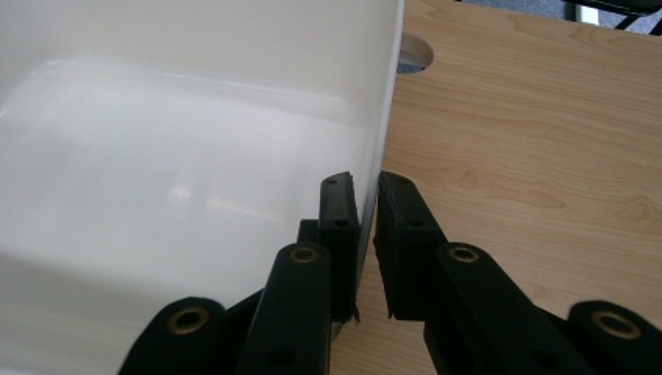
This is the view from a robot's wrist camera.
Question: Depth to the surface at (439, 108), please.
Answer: It's 243 mm away.

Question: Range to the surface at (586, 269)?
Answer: It's about 186 mm away.

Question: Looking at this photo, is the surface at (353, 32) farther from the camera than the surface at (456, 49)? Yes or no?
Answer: No.

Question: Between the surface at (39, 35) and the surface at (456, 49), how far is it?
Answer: My estimate is 313 mm.

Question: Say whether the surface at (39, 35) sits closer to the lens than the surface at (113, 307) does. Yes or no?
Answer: No.

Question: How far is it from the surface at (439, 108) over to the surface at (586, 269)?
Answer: Best guess: 133 mm.

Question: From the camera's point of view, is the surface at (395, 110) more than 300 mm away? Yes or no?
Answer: No.

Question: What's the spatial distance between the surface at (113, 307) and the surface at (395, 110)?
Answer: Roughly 208 mm.

